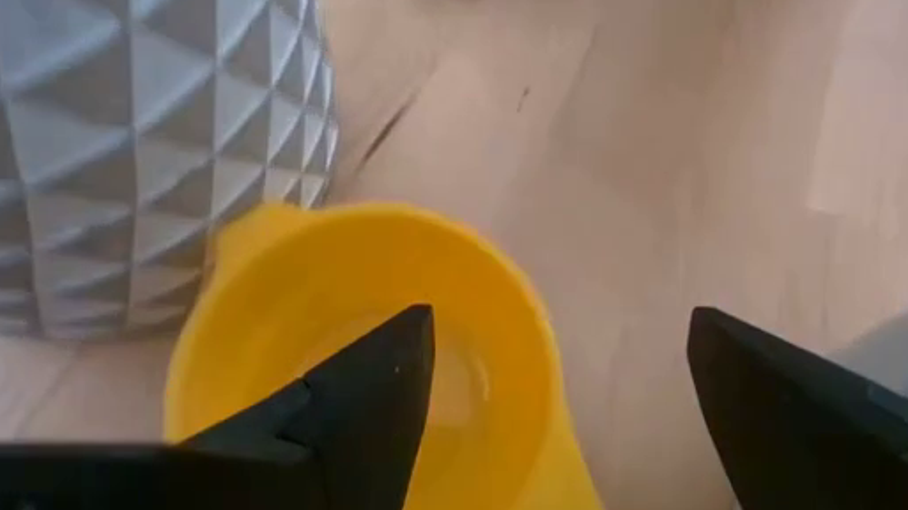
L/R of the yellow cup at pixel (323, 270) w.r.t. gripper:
left
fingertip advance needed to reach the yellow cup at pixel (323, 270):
0.03 meters
